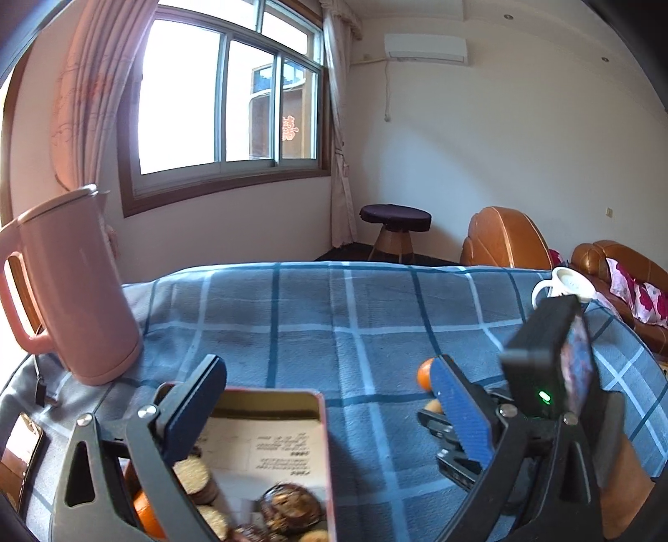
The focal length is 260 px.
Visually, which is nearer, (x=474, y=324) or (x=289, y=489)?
(x=289, y=489)

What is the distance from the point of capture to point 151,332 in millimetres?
302

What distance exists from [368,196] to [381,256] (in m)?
0.700

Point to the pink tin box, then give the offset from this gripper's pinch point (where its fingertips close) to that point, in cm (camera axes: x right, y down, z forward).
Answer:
(272,392), offset (-4.4, 5.2, 6.1)

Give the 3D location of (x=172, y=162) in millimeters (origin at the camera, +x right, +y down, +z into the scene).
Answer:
(-743, -589, 960)

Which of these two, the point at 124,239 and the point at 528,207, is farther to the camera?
the point at 528,207

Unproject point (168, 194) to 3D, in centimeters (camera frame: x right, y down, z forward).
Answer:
(-69.1, -39.6, 90.6)

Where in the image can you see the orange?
[424, 375]

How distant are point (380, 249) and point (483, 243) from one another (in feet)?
2.870

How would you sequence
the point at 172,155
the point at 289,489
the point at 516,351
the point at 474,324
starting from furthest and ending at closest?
the point at 172,155, the point at 474,324, the point at 289,489, the point at 516,351

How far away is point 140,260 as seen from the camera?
33.78 inches

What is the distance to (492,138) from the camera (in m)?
1.639

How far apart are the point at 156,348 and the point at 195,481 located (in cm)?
21.4

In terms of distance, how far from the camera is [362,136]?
2.172 m

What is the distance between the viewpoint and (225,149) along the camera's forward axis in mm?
1176

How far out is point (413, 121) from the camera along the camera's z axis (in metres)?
1.911

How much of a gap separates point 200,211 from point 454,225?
2128 mm

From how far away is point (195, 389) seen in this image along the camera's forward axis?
0.284 ft

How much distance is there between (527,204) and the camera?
1.729 meters

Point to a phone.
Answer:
(21, 450)
